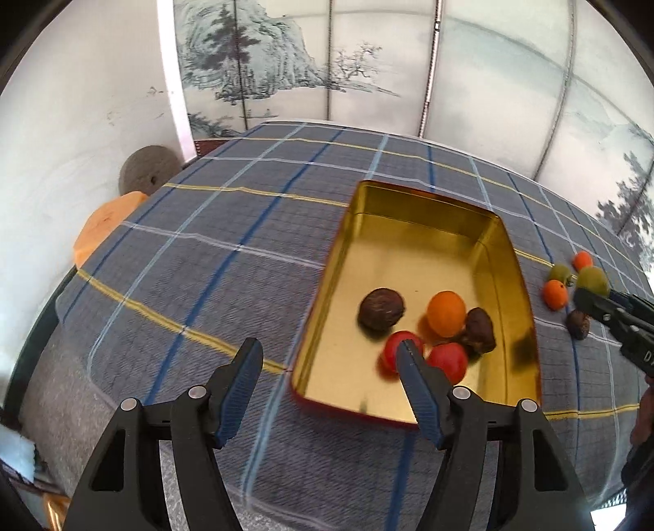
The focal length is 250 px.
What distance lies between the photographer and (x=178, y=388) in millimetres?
162

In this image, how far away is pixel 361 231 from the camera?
0.918 feet

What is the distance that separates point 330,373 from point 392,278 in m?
0.110

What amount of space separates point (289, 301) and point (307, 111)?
1.166m

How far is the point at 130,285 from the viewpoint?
227mm

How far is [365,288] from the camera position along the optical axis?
231 mm

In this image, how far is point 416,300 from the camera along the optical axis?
0.223 m

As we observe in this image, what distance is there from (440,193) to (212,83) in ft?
4.703

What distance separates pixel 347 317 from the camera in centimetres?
21.1

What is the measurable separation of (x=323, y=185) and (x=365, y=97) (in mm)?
794

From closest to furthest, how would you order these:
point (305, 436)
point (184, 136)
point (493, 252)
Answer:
point (305, 436), point (493, 252), point (184, 136)

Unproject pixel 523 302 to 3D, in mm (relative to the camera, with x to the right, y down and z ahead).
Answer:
(171, 23, 170)

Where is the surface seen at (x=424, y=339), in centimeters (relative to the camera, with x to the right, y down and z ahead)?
(8.2, 5.4, 19.9)

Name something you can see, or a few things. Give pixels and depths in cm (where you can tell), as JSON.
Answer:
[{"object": "dark wrinkled fruit", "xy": [578, 324]}, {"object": "grey disc", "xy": [147, 170], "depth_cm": 111.1}, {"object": "gold tin tray", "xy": [507, 262], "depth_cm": 21.0}]

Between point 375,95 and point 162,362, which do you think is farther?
point 375,95

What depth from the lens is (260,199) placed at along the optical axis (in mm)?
324

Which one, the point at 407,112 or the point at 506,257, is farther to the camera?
the point at 407,112

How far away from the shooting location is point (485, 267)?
0.823 feet
